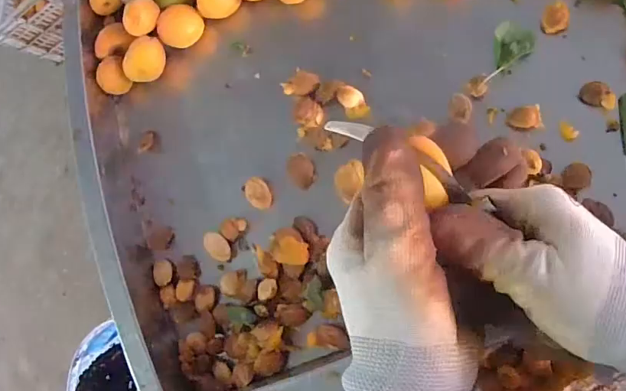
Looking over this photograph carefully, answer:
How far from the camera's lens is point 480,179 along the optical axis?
236 millimetres

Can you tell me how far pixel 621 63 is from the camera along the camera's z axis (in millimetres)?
311

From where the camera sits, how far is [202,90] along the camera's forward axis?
0.44m

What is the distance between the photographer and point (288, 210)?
0.38 m

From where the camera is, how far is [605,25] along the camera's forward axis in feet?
1.06

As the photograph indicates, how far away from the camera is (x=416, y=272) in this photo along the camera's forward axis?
7.45 inches

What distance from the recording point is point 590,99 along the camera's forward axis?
1.020 feet

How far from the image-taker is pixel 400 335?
0.620 ft

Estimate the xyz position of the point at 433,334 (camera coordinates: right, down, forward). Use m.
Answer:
(0.051, 0.059, 0.188)

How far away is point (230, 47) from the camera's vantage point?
442 millimetres

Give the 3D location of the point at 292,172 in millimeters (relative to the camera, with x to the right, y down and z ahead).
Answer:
(-17, -19, 384)
